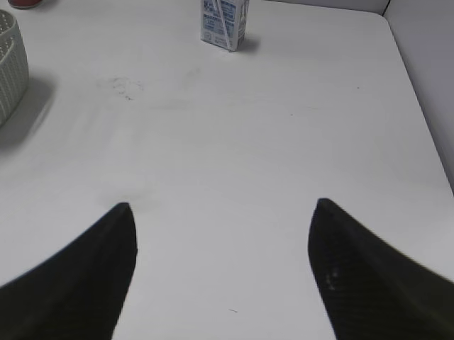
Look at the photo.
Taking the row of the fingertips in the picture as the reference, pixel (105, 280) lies below it.
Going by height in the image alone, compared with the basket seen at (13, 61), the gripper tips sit lower.
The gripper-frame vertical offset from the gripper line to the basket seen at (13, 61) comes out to 0.6 cm up.
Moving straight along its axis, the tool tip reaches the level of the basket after 32.3 cm.
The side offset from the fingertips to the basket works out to 24.0 cm left.
